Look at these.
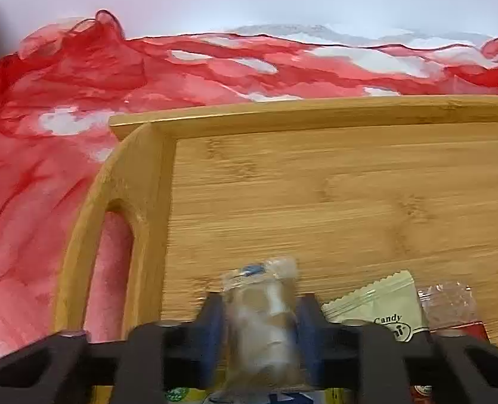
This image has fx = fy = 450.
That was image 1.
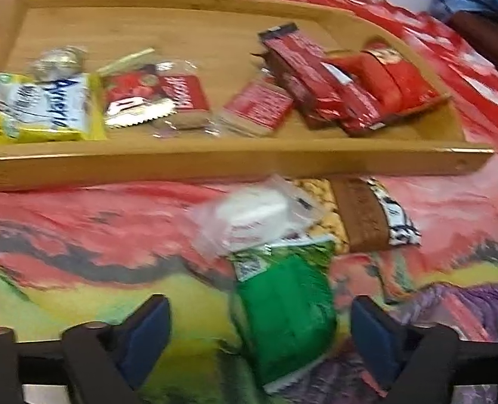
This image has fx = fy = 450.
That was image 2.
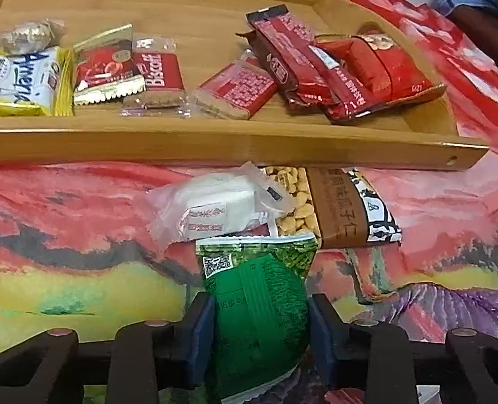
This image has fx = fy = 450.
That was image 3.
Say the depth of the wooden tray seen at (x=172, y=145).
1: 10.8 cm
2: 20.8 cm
2
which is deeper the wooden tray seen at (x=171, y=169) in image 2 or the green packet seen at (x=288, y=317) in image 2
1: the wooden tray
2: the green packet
1
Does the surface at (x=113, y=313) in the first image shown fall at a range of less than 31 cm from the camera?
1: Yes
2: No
1
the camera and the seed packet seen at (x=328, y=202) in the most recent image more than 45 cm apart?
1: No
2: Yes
1
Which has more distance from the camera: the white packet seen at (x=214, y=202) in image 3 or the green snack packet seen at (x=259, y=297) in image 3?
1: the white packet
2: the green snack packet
1
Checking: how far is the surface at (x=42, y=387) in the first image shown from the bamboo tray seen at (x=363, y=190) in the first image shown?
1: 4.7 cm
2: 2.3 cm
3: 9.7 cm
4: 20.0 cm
4
